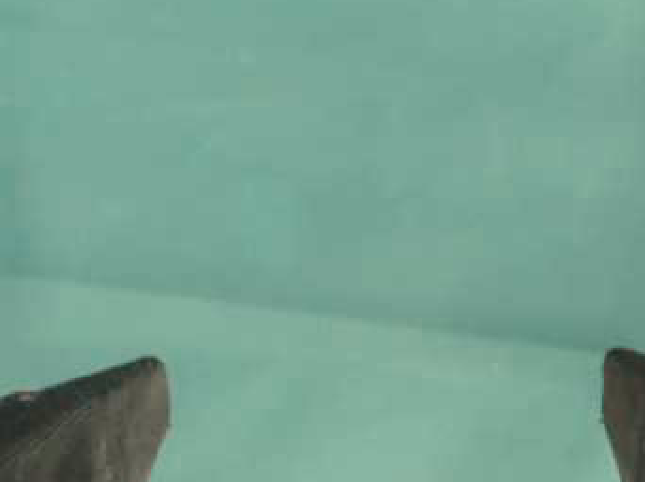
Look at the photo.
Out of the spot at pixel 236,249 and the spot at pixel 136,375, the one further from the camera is the spot at pixel 236,249.
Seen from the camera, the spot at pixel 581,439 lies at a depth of 41.5 cm.
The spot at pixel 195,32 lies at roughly 40.3 cm from the camera.
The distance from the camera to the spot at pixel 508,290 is 40.8 cm.
